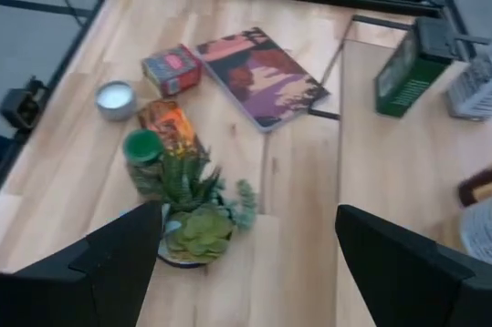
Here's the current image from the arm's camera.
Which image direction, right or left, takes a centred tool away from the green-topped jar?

right

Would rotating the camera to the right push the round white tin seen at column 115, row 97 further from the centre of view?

yes

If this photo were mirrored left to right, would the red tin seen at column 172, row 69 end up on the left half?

no

